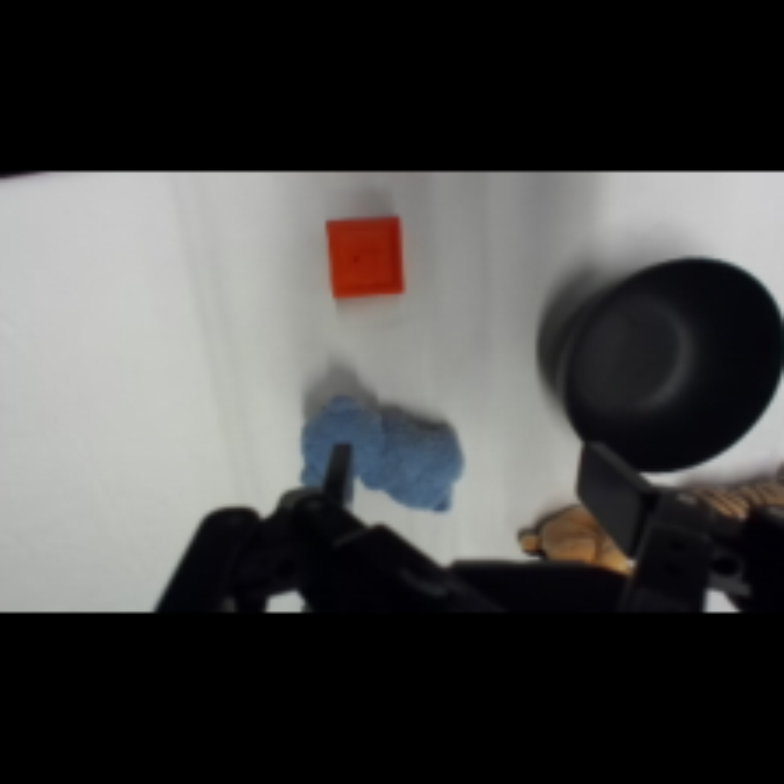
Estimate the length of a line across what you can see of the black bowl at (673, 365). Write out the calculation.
Physical span ≈ 16.5 cm
Opposite edges: (631, 278), (719, 453)
Span in the image = √((719 - 631)² + (453 - 278)²) = 196 px
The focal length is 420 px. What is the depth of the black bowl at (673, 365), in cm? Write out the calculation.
Depth = focal length · physical span / span in the image = 420 · 16.5 / 196 = 35.4 cm
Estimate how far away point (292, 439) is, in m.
0.41
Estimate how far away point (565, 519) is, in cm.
41.7
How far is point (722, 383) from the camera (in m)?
0.37
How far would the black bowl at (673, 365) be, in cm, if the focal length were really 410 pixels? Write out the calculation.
Depth = focal length · physical span / span in the image = 410 · 16.5 / 196 = 34.5 cm
